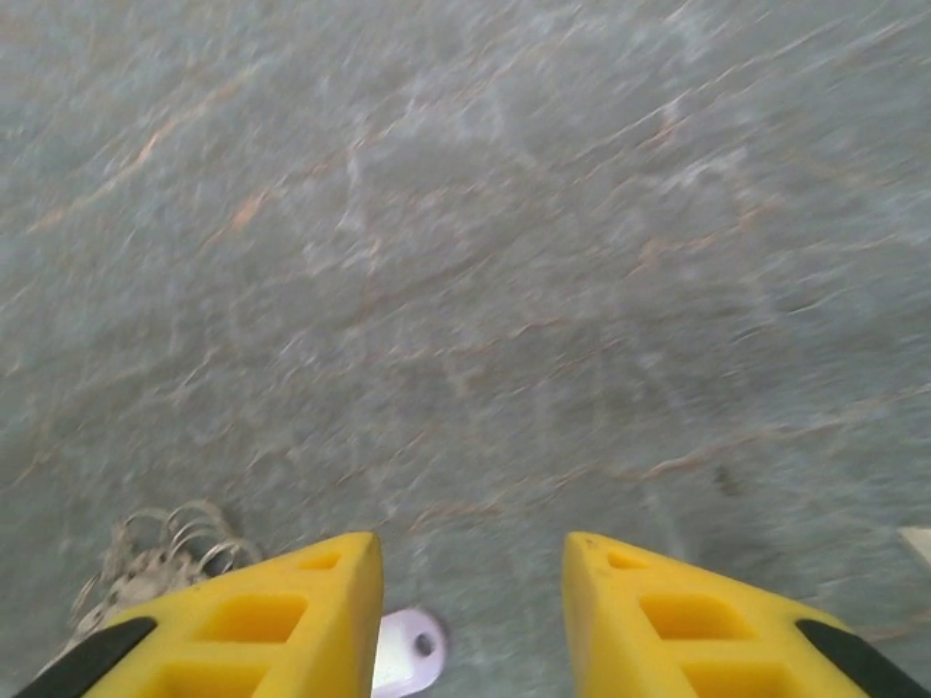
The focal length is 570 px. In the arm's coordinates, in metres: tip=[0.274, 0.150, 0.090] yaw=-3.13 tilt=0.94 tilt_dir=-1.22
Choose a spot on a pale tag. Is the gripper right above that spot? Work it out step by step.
Pale tag: pixel (405, 647)
Where the gripper would land: (588, 571)
Error right in the image ≈ -0.056 m
Error up in the image ≈ -0.020 m
Image right, in the arm's axes = (cos(yaw), sin(yaw)) = (cos(-3.13), sin(-3.13)) = (-1.000, -0.012)
Image up, in the arm's axes = (-sin(yaw), cos(yaw)) = (0.012, -1.000)
Move = error right · image right + error up · image up = -0.056 · (-1.000, -0.012) + (-0.020) · (0.012, -1.000) = (0.056, 0.021) m
Target = tip + move = (0.274, 0.150) + (0.056, 0.021) = (0.330, 0.171) m
Length of the move = √(0.056² + 0.021²) = 0.060 m
Lined up (within 0.02 m)? 0.060 ≥ 0.02, so no
